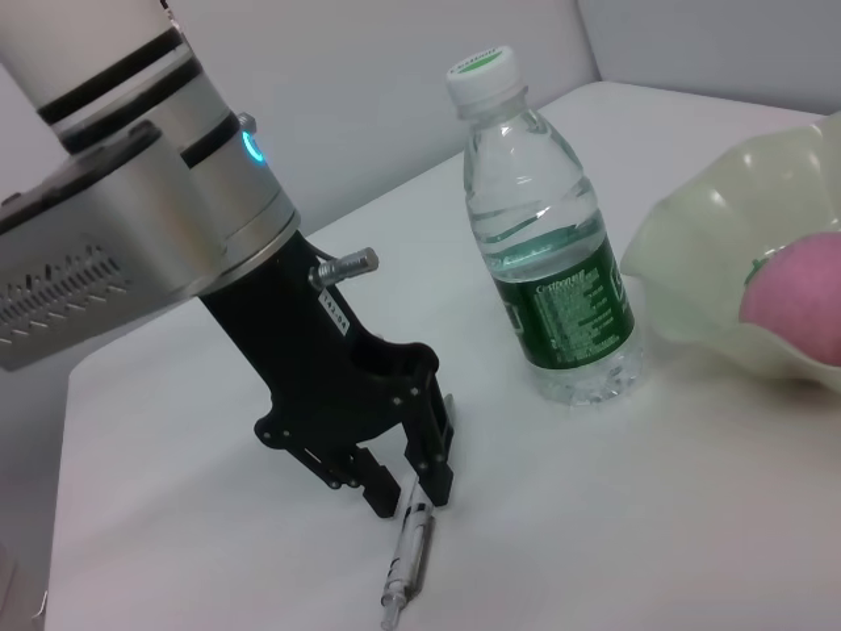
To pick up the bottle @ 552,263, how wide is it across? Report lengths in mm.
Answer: 58 mm
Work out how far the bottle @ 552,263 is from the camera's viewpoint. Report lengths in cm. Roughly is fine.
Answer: 36 cm
